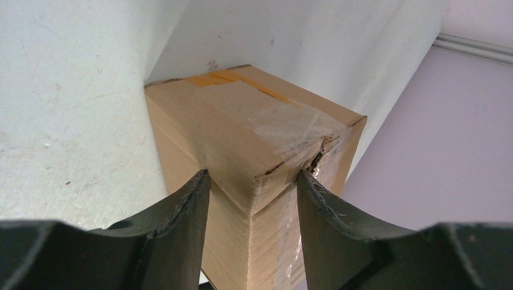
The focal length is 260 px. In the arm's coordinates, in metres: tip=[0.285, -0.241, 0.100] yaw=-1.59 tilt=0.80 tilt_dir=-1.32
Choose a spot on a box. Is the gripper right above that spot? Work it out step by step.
Box: at (242, 126)
Where the gripper would land: (254, 176)
Offset right in the image ≈ 0.004 m
Offset up in the image ≈ 0.026 m
Image right, in the arm's axes = (cos(yaw), sin(yaw)) = (cos(-1.59), sin(-1.59)) = (-0.019, -1.000)
Image up, in the arm's axes = (-sin(yaw), cos(yaw)) = (1.000, -0.019)
Move = offset right · image right + offset up · image up = 0.004 · (-0.019, -1.000) + 0.026 · (1.000, -0.019) = (0.026, -0.004) m
New position = tip + move = (0.285, -0.241) + (0.026, -0.004) = (0.311, -0.245) m
Distance to move = √(0.026² + (-0.004)²) = 0.026 m
Lined up (within 0.02 m)? 0.026 ≥ 0.02, so no
